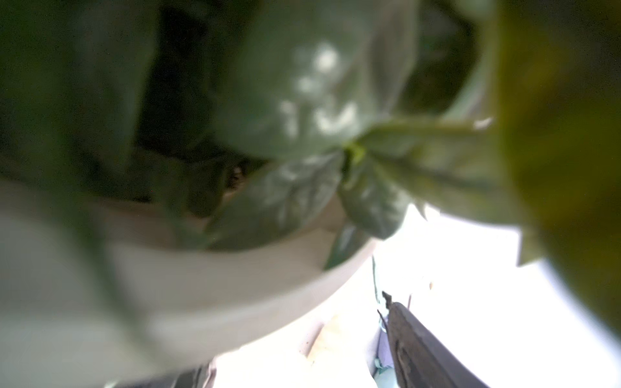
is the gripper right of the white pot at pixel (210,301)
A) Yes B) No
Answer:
A) Yes
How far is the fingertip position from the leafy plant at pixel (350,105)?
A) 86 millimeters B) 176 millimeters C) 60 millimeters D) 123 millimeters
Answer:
A) 86 millimeters
